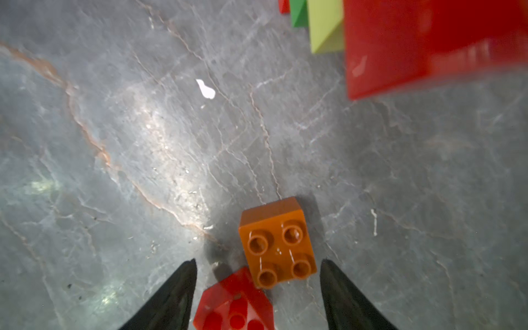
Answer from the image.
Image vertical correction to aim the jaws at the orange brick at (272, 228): Up.
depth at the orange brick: 8.6 centimetres.
